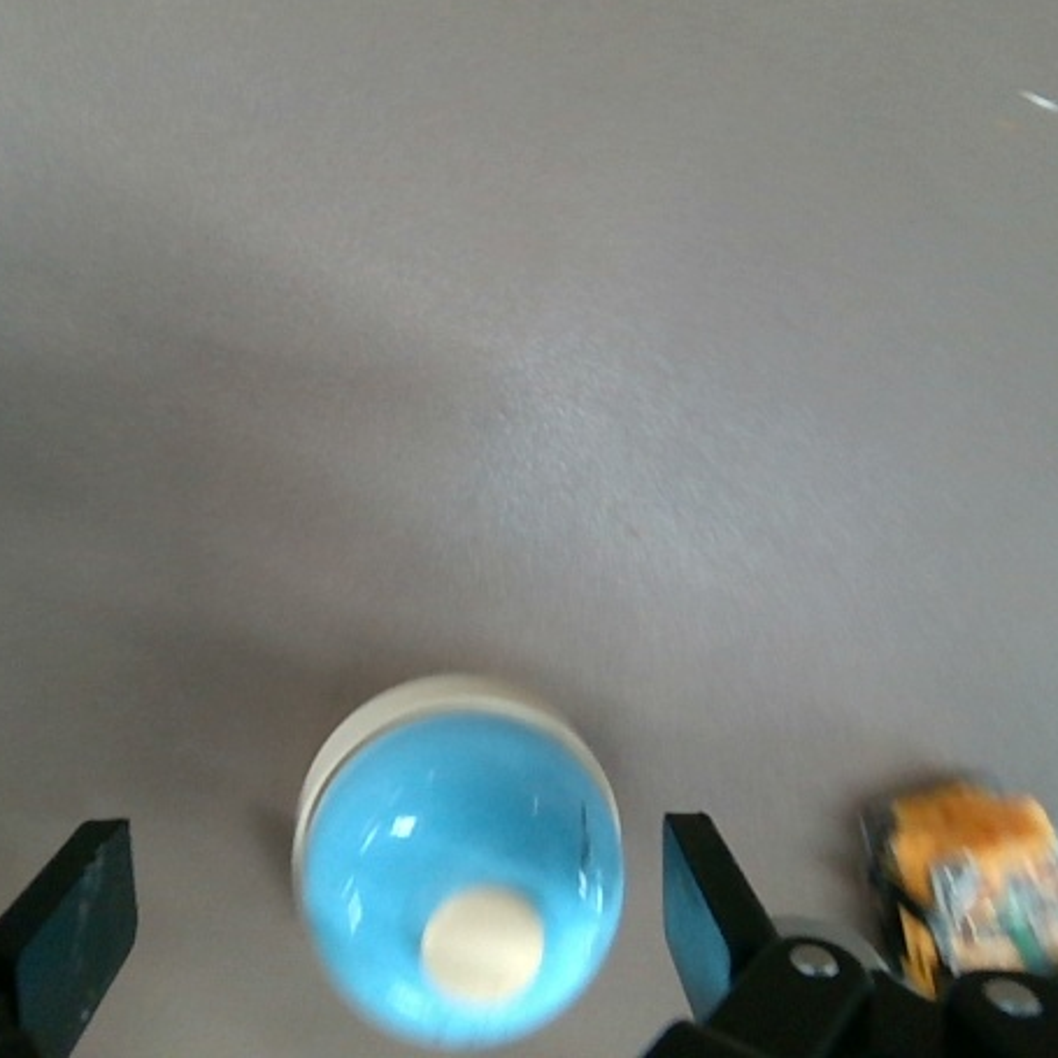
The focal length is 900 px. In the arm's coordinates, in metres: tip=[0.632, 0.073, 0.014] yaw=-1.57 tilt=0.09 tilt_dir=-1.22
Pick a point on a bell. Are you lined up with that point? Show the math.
Bell: pixel (456, 875)
Spot straight below the gripper: (397, 831)
Offset right in the picture ≈ 0.009 m
Offset up in the picture ≈ 0.001 m
Picture right, in the arm's axes = (cos(yaw), sin(yaw)) = (cos(-1.57), sin(-1.57)) = (0.001, -1.000)
Picture up, in the arm's axes = (-sin(yaw), cos(yaw)) = (1.000, 0.001)
Move = offset right × picture right + offset up × picture up = 0.009 × (0.001, -1.000) + 0.001 × (1.000, 0.001) = (0.001, -0.009) m
New position = tip + move = (0.632, 0.073) + (0.001, -0.009) = (0.633, 0.064) m
Distance to move = √(0.001² + (-0.009)²) = 0.009 m
Lined up (within 0.02 m)? 0.009 < 0.02, so yes
